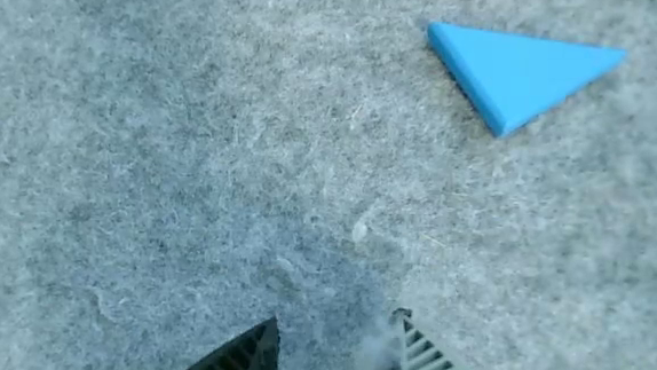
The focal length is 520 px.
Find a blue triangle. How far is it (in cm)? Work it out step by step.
Location: (513, 77)
Edges: (513, 129), (527, 37)
Size in the image = sqrt((527 - 513)^2 + (129 - 37)^2) = 93 px
Actual size: about 2.4 cm
Depth = focal length * actual size / size in the image = 520 * 2.4 / 93 = 13.4 cm
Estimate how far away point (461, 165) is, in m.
0.14
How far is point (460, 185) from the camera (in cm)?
13.5
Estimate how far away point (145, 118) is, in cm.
14.8
